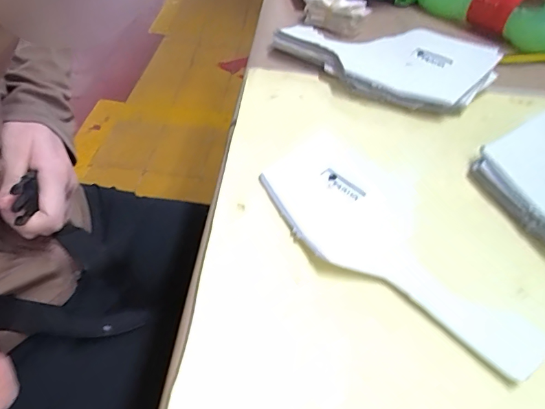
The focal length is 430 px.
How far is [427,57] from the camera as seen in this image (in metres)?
0.41

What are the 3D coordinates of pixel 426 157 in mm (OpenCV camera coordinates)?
(115, -36, 350)

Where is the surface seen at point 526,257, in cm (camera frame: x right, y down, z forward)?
(15.5, 3.3, 29.4)

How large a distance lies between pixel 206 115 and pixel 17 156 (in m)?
1.29

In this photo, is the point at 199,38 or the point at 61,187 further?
the point at 199,38

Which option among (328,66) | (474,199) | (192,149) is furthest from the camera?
(192,149)

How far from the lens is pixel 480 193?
1.072 feet

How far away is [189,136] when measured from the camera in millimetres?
1478

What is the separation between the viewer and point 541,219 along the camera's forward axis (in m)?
0.29

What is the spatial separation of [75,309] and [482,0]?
56.0 centimetres

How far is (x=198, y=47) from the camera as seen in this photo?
188.6 cm

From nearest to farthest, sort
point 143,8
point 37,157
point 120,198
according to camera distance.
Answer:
point 37,157 → point 120,198 → point 143,8

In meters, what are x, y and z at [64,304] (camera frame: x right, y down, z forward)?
(-0.171, 0.082, 0.331)

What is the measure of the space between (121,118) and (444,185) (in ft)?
4.61

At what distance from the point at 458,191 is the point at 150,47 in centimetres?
186.1

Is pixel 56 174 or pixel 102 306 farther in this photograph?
pixel 102 306

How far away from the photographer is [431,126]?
1.253ft

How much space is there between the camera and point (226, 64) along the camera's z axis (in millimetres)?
1767

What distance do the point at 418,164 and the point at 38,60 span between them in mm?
317

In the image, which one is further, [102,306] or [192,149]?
[192,149]

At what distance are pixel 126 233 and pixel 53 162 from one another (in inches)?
6.08

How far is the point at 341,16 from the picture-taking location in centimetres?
49.1

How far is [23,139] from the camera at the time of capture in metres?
0.30
